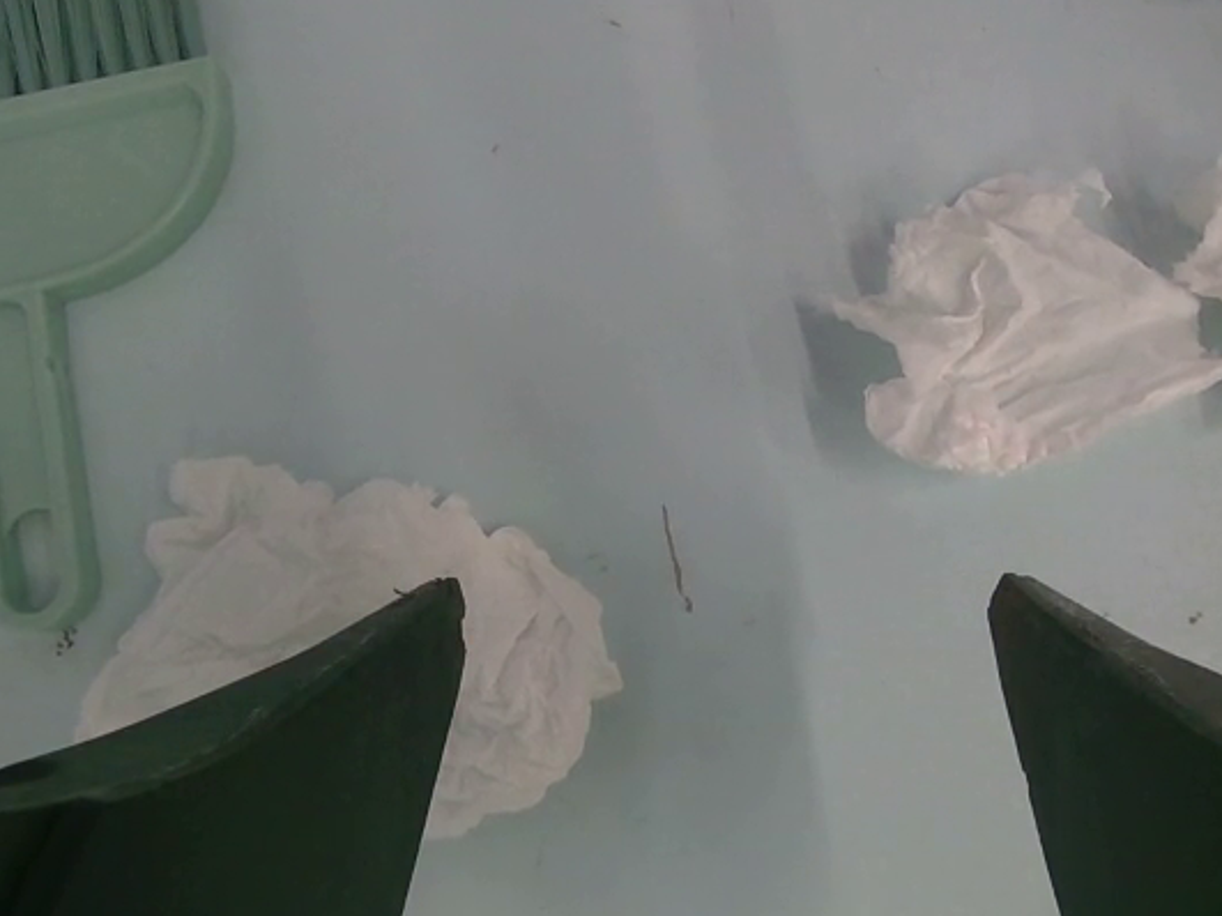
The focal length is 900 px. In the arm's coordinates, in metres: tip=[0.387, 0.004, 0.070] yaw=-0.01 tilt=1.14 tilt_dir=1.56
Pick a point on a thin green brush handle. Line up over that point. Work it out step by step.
Thin green brush handle: at (37, 443)
Where the gripper would land: (731, 631)
Gap right in the picture ≈ -0.159 m
Gap up in the picture ≈ 0.043 m
Picture right, in the arm's axes = (cos(yaw), sin(yaw)) = (cos(-0.01), sin(-0.01)) = (1.000, -0.010)
Picture up, in the arm's axes = (-sin(yaw), cos(yaw)) = (0.010, 1.000)
Move = gap right · picture right + gap up · picture up = -0.159 · (1.000, -0.010) + 0.043 · (0.010, 1.000) = (-0.159, 0.045) m
Goal = tip + move = (0.387, 0.004) + (-0.159, 0.045) = (0.228, 0.049) m
Length of the move = √((-0.159)² + 0.045²) = 0.165 m
Lined up already (within 0.02 m)? 0.165 ≥ 0.02, so no
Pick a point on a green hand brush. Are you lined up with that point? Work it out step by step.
Green hand brush: at (111, 93)
Where the gripper would land: (731, 631)
Gap right in the picture ≈ -0.151 m
Gap up in the picture ≈ 0.130 m
Picture right, in the arm's axes = (cos(yaw), sin(yaw)) = (cos(-0.01), sin(-0.01)) = (1.000, -0.010)
Picture up, in the arm's axes = (-sin(yaw), cos(yaw)) = (0.010, 1.000)
Move = gap right · picture right + gap up · picture up = -0.151 · (1.000, -0.010) + 0.130 · (0.010, 1.000) = (-0.150, 0.132) m
Goal = tip + move = (0.387, 0.004) + (-0.150, 0.132) = (0.237, 0.136) m
Length of the move = √((-0.150)² + 0.132²) = 0.200 m
Lined up (within 0.02 m)? 0.200 ≥ 0.02, so no
